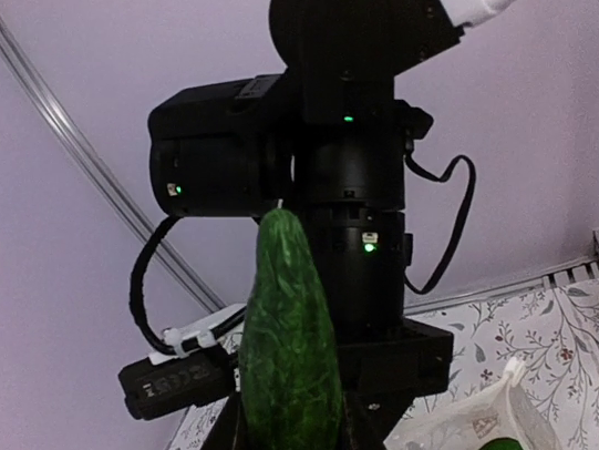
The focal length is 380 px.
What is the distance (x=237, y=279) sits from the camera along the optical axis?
736mm

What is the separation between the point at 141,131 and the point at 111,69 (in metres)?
0.117

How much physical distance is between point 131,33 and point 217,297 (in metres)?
0.548

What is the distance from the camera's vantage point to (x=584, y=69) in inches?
12.87

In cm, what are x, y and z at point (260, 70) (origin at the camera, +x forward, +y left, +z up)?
(46.4, 5.0, 20.2)

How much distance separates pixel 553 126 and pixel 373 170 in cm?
36.7

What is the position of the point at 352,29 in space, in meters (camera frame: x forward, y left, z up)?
(0.115, -0.018, 0.066)

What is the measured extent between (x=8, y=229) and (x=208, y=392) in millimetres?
543

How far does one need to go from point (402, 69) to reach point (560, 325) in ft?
1.404

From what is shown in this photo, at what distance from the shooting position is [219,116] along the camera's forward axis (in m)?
0.164

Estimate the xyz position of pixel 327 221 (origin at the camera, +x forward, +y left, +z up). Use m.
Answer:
(0.167, -0.012, 0.002)

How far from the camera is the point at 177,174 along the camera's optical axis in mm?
177

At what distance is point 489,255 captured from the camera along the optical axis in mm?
524

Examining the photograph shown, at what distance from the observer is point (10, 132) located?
510 mm

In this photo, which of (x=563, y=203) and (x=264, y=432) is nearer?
(x=264, y=432)

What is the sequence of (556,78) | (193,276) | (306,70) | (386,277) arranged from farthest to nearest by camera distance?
1. (193,276)
2. (556,78)
3. (386,277)
4. (306,70)

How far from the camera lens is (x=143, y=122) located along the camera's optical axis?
0.563 m

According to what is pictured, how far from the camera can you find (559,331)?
38.0 cm

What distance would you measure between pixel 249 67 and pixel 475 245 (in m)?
0.409

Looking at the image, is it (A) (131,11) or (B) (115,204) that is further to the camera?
(B) (115,204)

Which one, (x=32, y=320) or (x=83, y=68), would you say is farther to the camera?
(x=83, y=68)

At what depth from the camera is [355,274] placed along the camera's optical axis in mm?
161

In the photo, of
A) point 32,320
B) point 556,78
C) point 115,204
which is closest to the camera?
point 556,78
